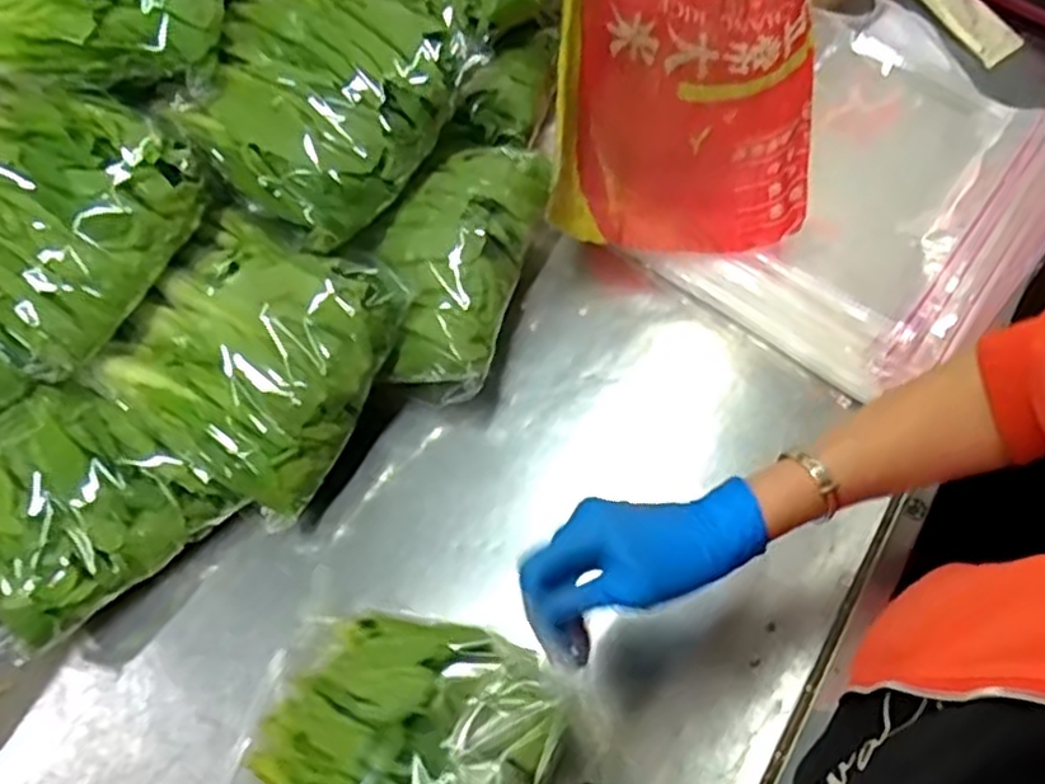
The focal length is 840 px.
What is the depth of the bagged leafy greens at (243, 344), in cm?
59.4
